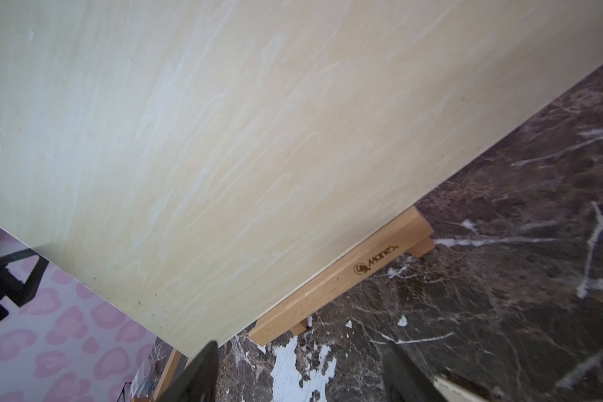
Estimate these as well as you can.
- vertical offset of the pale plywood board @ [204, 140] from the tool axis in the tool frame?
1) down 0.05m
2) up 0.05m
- 2
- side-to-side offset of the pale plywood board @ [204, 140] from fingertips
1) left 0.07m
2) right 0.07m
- 1
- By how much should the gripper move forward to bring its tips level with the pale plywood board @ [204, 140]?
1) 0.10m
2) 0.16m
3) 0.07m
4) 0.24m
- 1
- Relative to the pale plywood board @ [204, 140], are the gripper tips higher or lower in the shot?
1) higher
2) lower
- 2
